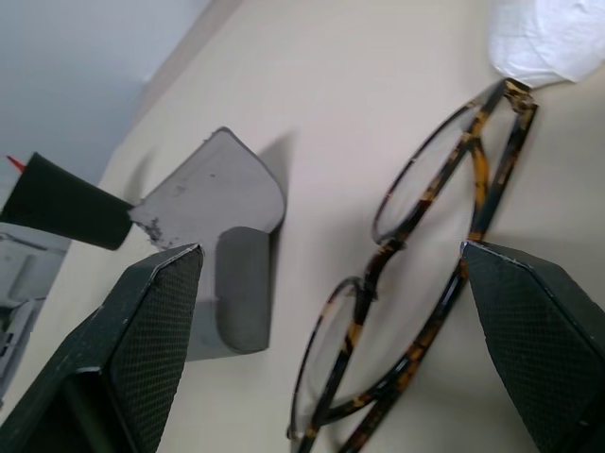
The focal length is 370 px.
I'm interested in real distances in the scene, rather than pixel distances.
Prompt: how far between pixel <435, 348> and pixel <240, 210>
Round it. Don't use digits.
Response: Five inches.

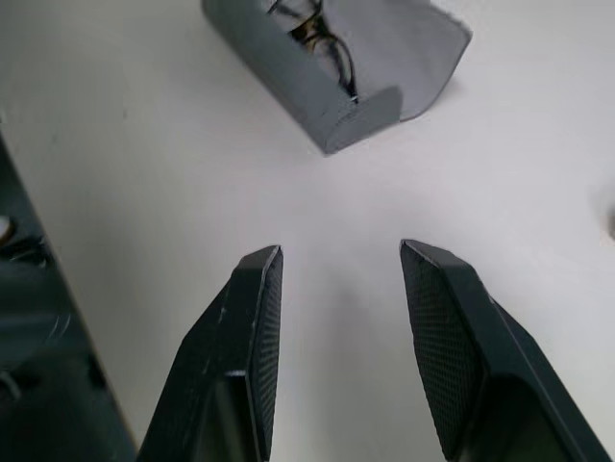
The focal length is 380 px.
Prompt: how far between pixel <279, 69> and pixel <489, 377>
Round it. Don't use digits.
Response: Nine inches.

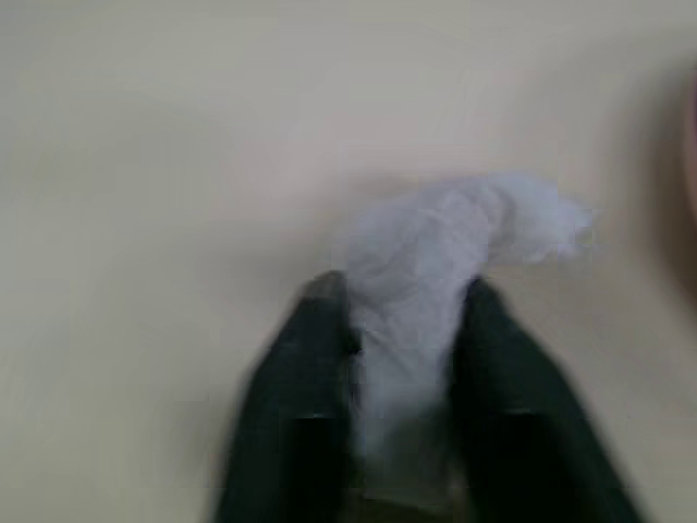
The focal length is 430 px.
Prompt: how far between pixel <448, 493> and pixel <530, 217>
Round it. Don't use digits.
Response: Two inches.

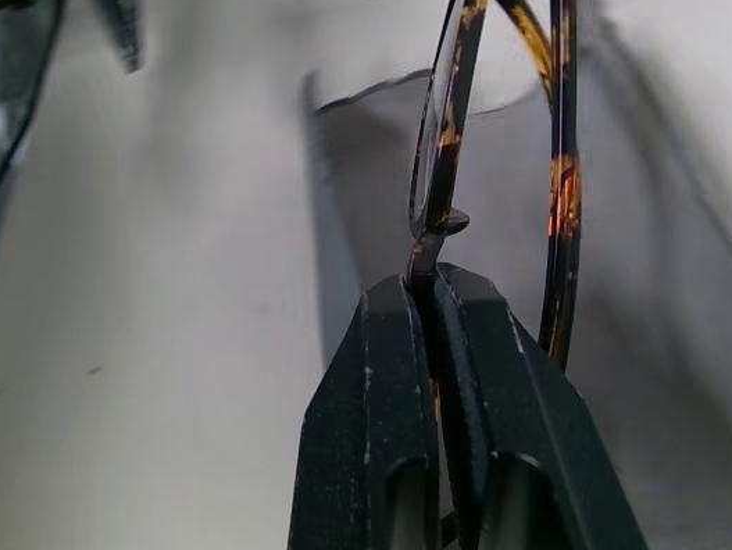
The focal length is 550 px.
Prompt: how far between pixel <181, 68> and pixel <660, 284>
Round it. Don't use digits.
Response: Nine inches.

